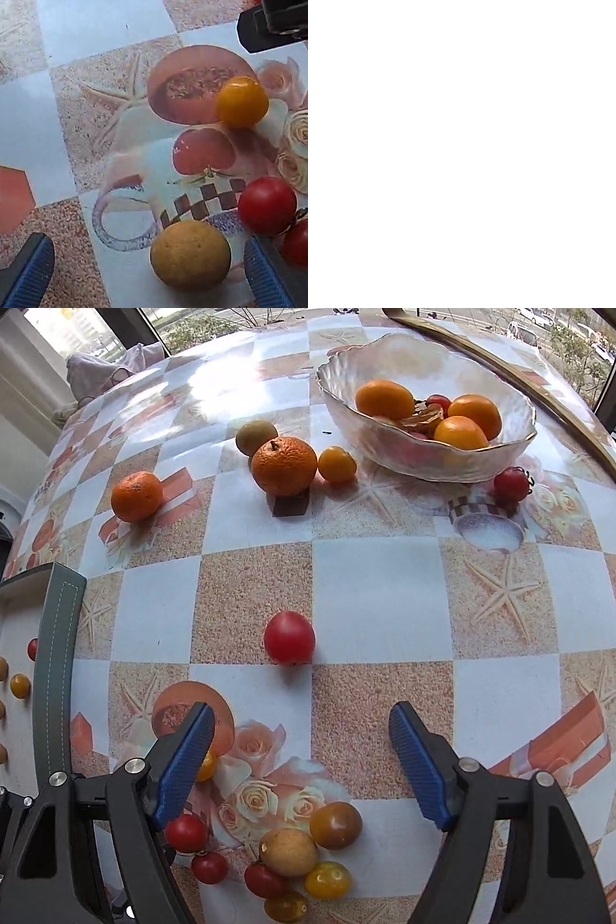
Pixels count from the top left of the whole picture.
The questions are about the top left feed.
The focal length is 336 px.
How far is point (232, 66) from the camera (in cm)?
15.4
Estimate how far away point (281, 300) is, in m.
0.08
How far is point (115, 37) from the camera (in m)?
0.16
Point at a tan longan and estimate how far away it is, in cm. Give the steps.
Position in the image: (190, 253)
Edge pixels: (149, 254), (231, 254)
Apparent size = 231 - 149 = 82 px
Real size ≈ 2.8 cm
Depth = focal length × real size / apparent size = 336 × 2.8 / 82 = 11.5 cm
